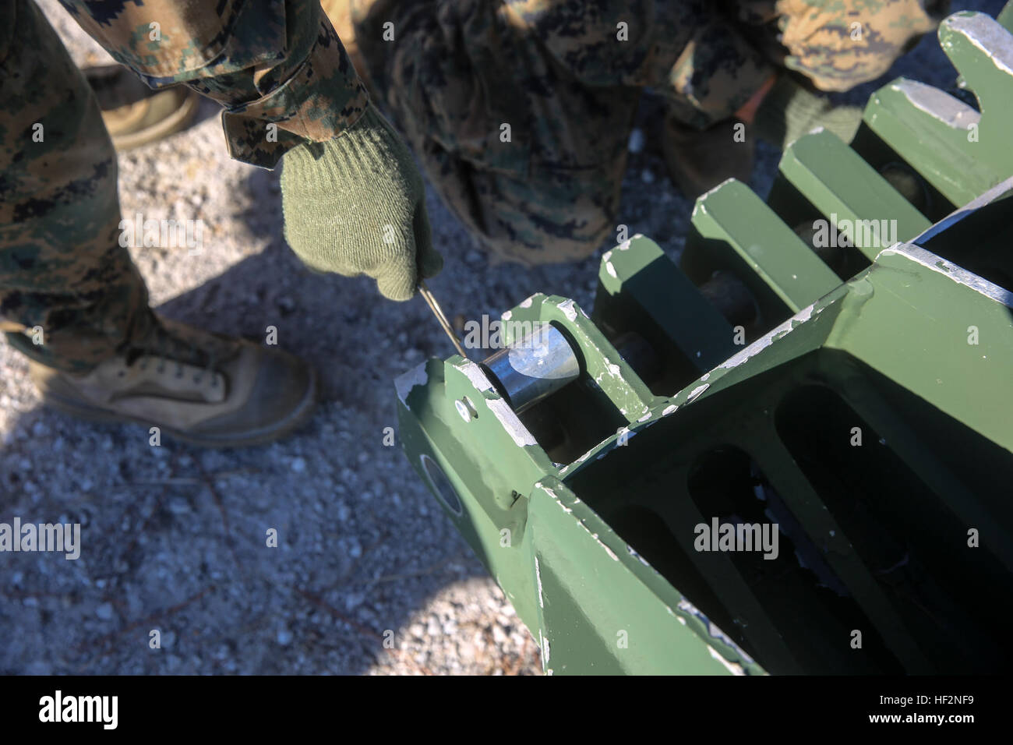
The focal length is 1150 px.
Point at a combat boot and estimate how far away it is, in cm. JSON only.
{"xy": [191, 387], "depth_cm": 105.5}
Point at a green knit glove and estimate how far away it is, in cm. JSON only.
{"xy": [361, 208], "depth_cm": 83.5}
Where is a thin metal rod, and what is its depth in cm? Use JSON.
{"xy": [441, 317], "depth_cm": 86.2}
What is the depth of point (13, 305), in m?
0.911
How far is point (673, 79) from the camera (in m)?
1.077
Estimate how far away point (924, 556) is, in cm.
72.6
